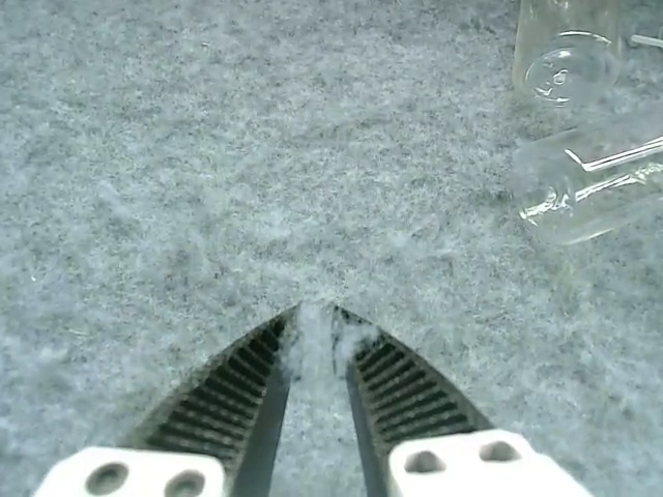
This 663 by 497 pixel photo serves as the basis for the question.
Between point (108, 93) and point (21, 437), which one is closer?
point (21, 437)

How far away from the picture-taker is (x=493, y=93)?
0.726ft

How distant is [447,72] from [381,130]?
0.158ft

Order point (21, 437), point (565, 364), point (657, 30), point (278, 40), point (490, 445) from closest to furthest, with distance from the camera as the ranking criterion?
point (490, 445)
point (21, 437)
point (565, 364)
point (278, 40)
point (657, 30)

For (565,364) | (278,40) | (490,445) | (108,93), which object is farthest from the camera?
(278,40)

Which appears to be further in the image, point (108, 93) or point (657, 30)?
point (657, 30)

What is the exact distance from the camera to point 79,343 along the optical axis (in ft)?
0.529

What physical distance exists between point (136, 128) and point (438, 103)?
133 millimetres

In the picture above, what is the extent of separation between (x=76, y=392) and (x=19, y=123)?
11.1 centimetres

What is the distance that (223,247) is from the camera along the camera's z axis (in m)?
0.179

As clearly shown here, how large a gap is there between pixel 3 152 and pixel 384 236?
0.154 m

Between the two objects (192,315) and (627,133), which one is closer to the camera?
(192,315)

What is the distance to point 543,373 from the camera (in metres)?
0.175

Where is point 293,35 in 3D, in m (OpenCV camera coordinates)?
(-0.018, -0.100, 0.220)

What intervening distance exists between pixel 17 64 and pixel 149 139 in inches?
2.70

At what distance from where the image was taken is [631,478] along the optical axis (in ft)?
0.541

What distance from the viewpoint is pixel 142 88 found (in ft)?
0.659

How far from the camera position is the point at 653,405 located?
175mm

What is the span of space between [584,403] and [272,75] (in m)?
0.185

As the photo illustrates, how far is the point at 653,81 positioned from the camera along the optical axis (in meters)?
0.236

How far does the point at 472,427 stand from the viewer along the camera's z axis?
85 millimetres

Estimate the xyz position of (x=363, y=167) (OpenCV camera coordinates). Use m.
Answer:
(0.013, -0.035, 0.199)

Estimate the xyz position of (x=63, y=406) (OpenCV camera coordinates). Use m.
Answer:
(-0.088, 0.052, 0.154)
